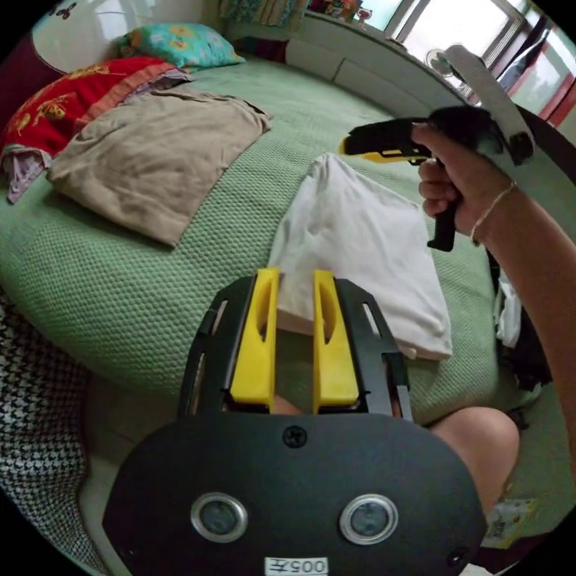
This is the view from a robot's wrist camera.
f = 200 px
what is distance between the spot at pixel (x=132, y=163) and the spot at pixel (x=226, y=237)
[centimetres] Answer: 21 cm
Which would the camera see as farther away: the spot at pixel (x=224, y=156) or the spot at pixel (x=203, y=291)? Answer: the spot at pixel (x=224, y=156)
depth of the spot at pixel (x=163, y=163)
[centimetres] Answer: 24 cm
